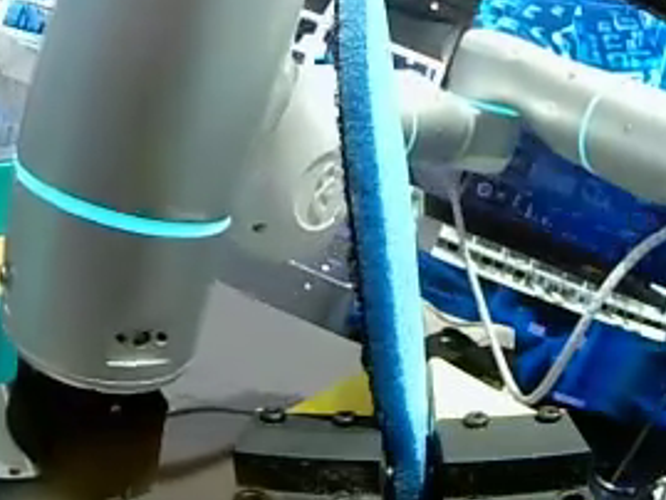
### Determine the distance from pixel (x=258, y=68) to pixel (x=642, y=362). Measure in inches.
104.0

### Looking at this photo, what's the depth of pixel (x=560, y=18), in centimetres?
199.6

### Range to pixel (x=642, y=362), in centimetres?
223.2

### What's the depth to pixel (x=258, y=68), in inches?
6.8

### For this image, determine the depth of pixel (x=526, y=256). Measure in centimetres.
244.5

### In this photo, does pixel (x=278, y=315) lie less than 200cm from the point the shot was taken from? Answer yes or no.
yes

